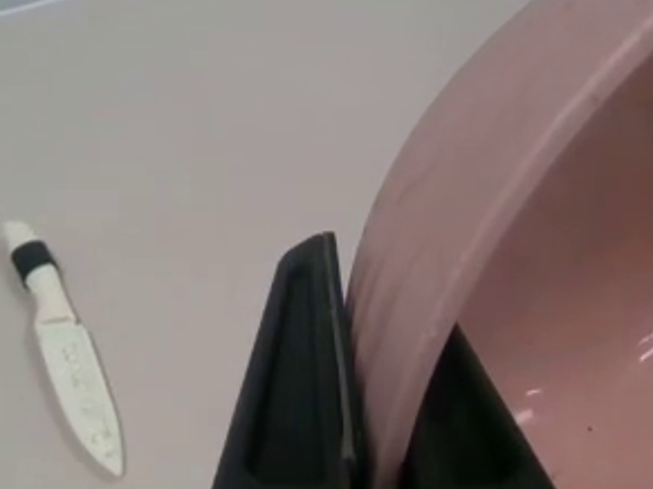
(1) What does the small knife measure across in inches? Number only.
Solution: 1.1
